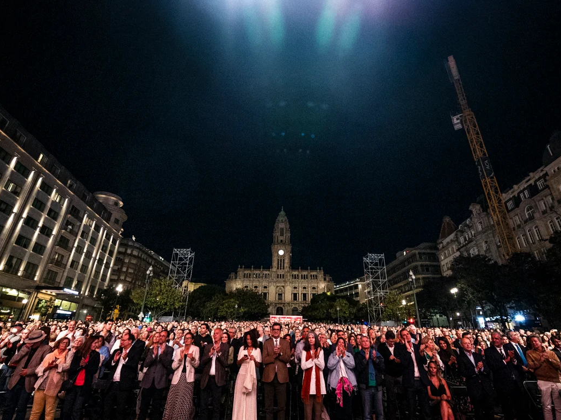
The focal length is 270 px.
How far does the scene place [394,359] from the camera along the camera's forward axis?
717cm

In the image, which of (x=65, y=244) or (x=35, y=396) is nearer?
(x=35, y=396)

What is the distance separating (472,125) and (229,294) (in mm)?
69925

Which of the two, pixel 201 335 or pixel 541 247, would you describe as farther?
pixel 541 247

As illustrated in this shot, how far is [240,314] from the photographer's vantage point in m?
67.7

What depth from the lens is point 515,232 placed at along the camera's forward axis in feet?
138

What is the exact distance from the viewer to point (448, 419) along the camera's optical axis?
21.2 ft

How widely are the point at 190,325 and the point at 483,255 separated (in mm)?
37575

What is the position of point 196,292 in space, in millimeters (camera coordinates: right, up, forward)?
(-23592, -23234, 74797)

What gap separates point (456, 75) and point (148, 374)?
77.0 meters

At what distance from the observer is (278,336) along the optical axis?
289 inches

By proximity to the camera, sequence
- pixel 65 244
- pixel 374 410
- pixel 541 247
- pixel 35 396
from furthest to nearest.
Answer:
pixel 65 244 > pixel 541 247 > pixel 374 410 > pixel 35 396

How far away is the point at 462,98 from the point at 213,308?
7351 centimetres

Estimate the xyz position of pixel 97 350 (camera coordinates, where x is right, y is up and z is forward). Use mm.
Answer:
(-4646, -3579, 6741)

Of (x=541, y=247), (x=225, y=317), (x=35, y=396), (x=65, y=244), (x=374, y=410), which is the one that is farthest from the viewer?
(x=225, y=317)

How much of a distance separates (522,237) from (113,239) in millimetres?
76415

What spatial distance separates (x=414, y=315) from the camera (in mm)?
56630

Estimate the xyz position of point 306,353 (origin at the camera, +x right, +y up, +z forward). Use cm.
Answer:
(61, -350, 650)

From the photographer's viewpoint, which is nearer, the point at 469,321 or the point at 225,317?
the point at 469,321

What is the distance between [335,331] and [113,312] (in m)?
48.2

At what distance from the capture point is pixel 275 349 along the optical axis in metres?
6.64

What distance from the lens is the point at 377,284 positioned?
8017cm

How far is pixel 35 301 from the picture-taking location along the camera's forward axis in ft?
124
